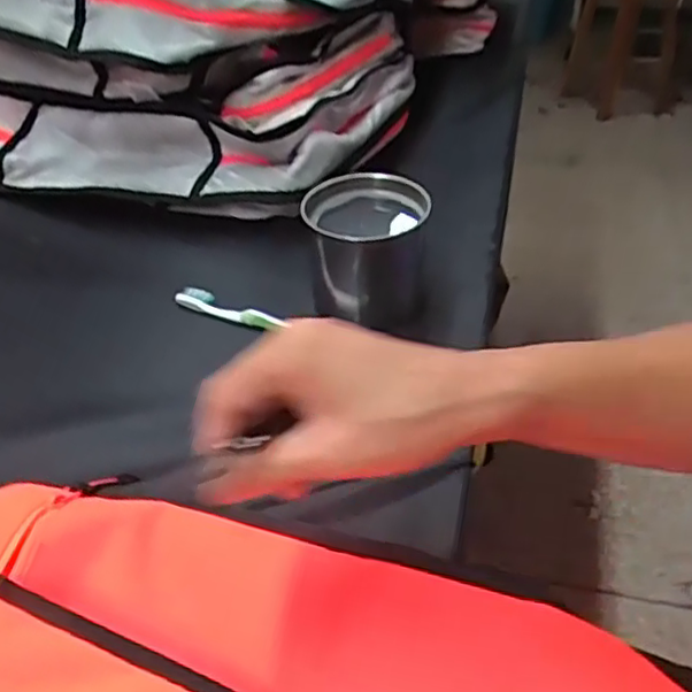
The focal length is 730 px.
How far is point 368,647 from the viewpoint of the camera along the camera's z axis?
1.233 feet

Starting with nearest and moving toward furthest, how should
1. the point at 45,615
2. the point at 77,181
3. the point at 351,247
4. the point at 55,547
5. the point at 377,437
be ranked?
the point at 377,437, the point at 45,615, the point at 55,547, the point at 351,247, the point at 77,181

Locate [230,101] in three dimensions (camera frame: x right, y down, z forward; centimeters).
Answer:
(-11.5, -24.3, 72.8)

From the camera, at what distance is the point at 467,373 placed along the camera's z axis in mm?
311

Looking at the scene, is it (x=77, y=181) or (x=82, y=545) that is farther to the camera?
(x=77, y=181)

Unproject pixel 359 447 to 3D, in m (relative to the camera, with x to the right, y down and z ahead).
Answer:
(0.005, 0.042, 0.302)

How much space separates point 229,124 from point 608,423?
0.496m

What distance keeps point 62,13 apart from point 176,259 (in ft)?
0.841

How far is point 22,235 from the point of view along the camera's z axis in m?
0.762

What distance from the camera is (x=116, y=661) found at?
0.344 meters

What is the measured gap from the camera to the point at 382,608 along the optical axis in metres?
0.387

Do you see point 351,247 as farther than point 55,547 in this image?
Yes

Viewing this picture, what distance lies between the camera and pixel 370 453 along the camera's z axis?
30.3 centimetres

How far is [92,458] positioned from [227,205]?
0.296 metres

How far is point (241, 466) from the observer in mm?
308

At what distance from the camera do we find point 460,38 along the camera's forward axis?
107.3 centimetres

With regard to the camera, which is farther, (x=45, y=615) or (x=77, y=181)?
(x=77, y=181)

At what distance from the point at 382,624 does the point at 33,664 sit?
16.8 cm

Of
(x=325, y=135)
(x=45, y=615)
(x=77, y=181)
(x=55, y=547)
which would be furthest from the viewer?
(x=77, y=181)

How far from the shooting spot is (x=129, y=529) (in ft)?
1.331

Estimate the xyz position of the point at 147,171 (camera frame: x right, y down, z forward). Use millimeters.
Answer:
(-203, -179, 751)

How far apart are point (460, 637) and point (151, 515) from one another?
0.595ft

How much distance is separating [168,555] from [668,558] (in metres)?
1.093
